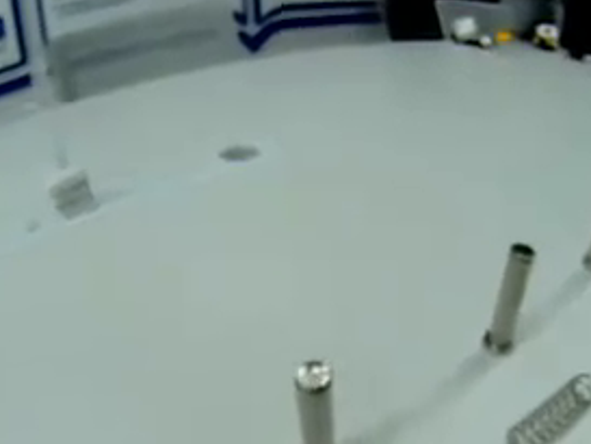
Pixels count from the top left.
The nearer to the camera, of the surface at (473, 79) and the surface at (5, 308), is the surface at (5, 308).
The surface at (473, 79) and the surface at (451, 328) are 68.8 cm apart.
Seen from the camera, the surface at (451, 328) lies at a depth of 22.5 cm.
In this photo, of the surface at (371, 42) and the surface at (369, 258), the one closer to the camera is the surface at (369, 258).
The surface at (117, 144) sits 53.5 cm from the camera.
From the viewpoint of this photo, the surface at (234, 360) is 21.6 cm away.
